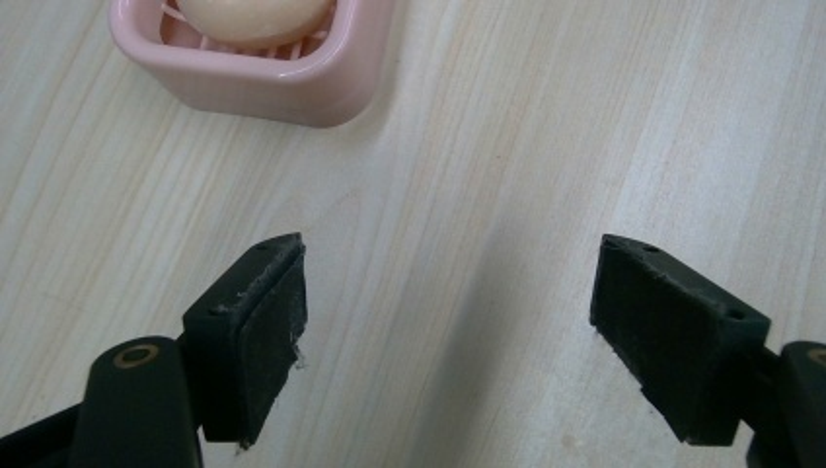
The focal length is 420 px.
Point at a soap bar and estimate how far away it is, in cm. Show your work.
Location: (244, 24)
Edge pixels: (191, 24), (318, 24)
Size in the image = 318 - 191 = 127 px
True size ~ 4.0 cm
Distance from the camera = focal length * true size / size in the image = 420 * 4.0 / 127 = 13.2 cm
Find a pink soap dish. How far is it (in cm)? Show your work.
Location: (302, 82)
Edge pixels: (139, 63), (380, 63)
Size in the image = 380 - 139 = 241 px
True size ~ 8.0 cm
Distance from the camera = focal length * true size / size in the image = 420 * 8.0 / 241 = 13.9 cm
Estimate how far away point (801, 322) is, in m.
0.14
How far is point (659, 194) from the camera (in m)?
0.15
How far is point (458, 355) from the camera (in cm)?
14.5
